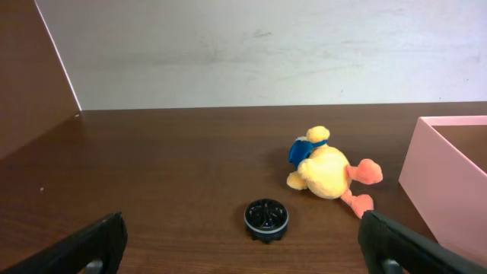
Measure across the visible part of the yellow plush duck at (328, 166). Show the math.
Real size ≈ 10.7 cm
Opposite edges: (291, 150), (368, 183)
Apparent size = √((368 − 291)² + (183 − 150)²) = 84 px
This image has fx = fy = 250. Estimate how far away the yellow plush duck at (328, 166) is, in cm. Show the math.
Distance = focal length × real size ÷ apparent size = 250 × 10.7 ÷ 84 = 31.8 cm
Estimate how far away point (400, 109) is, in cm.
55.4
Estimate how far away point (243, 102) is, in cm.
62.7
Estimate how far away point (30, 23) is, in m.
0.55
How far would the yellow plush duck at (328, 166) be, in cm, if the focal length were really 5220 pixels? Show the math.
Distance = focal length × real size ÷ apparent size = 5220 × 10.7 ÷ 84 = 664.9 cm
